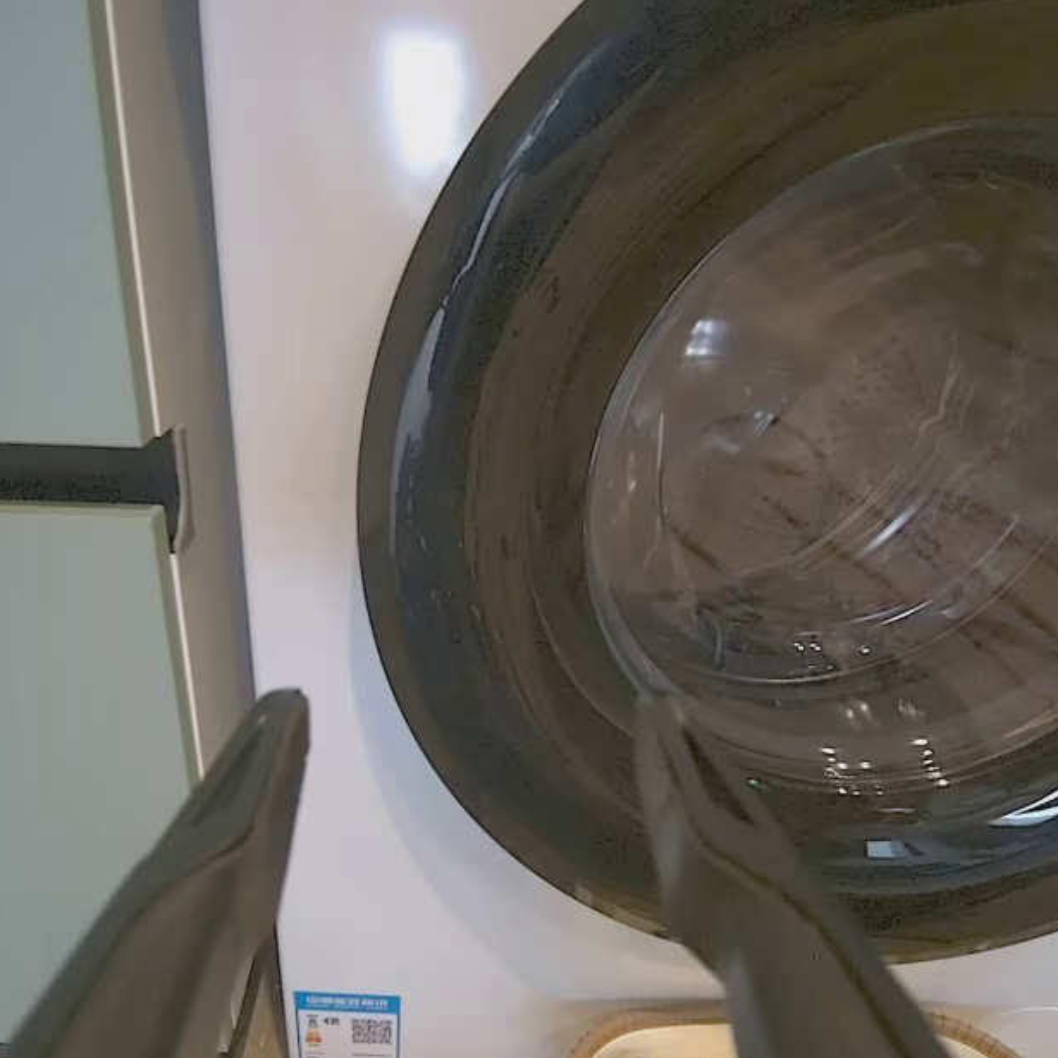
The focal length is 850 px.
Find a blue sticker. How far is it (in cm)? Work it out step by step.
Location: (348, 1039)
Edges: (295, 1045), (399, 1045)
Size in the image = 399 - 295 = 104 px
Real size ≈ 6.9 cm
Depth = focal length × real size / size in the image = 850 × 6.9 / 104 = 56.4 cm
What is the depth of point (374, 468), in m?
0.329
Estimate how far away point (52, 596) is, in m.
0.389
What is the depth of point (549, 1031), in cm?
54.3
